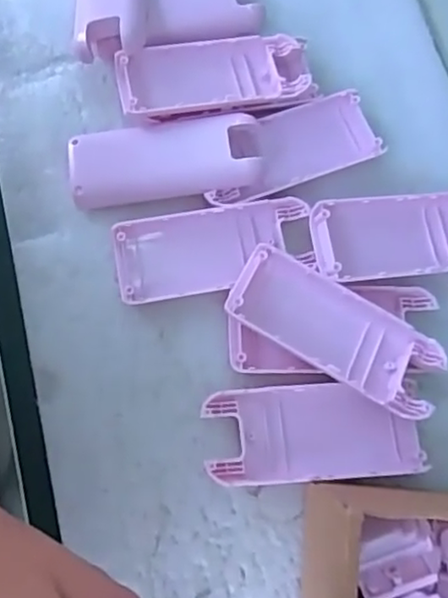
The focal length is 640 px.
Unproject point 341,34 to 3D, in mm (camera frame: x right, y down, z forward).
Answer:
(75, -167, 393)

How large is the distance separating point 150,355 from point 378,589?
0.140 meters

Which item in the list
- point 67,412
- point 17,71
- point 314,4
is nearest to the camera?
point 67,412

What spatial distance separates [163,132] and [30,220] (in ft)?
0.289

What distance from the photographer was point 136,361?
13.06 inches

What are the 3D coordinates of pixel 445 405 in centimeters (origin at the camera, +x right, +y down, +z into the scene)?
(11.2, 5.2, 34.9)

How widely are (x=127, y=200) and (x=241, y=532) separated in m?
0.174

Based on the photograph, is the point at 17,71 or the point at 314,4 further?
the point at 314,4

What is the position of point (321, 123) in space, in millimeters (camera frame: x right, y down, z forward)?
(56, -101, 361)

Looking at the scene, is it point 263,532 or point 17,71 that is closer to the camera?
point 263,532

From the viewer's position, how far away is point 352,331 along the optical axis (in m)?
0.329

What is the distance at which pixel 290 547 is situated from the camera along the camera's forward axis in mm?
325

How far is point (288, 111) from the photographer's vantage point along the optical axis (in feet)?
1.169

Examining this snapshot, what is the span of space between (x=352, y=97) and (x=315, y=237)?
89 mm

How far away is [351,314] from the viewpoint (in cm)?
32.9

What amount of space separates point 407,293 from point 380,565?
0.418 ft

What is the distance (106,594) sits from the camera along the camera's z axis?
21.2 cm

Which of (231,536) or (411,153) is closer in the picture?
(231,536)

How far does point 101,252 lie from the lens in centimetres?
33.9

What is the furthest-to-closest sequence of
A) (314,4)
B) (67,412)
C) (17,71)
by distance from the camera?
(314,4)
(17,71)
(67,412)

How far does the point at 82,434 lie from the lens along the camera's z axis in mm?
321

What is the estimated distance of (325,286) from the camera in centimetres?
32.7
